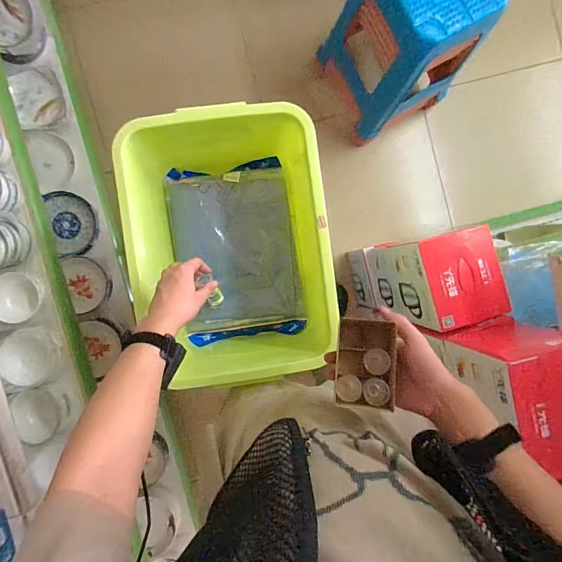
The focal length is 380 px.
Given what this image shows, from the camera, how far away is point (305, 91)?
4.770ft

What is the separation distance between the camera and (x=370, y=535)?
291 mm

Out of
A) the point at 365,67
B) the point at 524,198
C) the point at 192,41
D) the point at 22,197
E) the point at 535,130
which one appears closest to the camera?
the point at 22,197

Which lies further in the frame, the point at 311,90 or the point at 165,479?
the point at 311,90

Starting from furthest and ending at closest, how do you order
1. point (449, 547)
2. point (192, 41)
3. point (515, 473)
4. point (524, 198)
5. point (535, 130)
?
point (524, 198)
point (535, 130)
point (192, 41)
point (515, 473)
point (449, 547)

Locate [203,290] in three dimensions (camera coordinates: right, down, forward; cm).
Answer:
(-13.1, 1.7, 63.9)

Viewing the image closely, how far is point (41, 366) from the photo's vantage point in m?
0.84

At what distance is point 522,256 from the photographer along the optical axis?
92.5 centimetres

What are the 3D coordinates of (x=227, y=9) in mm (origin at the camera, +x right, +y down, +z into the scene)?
(-216, -1098, 1530)

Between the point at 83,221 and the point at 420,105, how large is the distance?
1.27 metres

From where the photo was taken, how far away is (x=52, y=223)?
3.990 feet

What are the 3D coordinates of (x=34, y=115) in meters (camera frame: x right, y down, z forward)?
(-0.791, -0.530, 1.212)

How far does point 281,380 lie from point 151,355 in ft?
1.20

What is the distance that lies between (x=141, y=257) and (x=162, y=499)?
0.92 m

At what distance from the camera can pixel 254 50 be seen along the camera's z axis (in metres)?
1.61

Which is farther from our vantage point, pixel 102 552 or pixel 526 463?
pixel 526 463

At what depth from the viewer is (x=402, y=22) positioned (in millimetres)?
951

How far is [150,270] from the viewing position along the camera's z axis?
0.74 m

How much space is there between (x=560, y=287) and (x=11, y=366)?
1145 mm

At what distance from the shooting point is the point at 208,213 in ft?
2.98

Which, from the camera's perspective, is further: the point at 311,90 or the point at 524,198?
the point at 524,198

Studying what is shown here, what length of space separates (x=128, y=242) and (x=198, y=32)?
131.2cm

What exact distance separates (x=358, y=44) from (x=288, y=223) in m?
0.64
